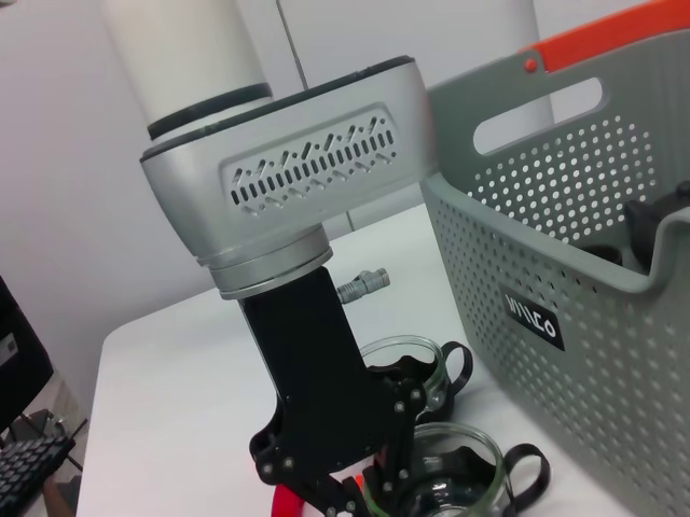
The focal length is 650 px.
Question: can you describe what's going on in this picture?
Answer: a robot arm with a black gripper is reaching down by two glass cups on a white table, next to a big perforated basket.

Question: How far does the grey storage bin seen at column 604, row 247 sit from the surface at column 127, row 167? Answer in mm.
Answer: roughly 495 mm

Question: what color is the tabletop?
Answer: white

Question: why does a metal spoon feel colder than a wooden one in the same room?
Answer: metal conducts heat away from your hand faster than wood does.

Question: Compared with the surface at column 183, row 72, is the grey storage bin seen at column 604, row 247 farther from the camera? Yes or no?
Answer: yes

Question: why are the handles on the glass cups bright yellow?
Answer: the handles on the glass cups are actually black, not yellow.

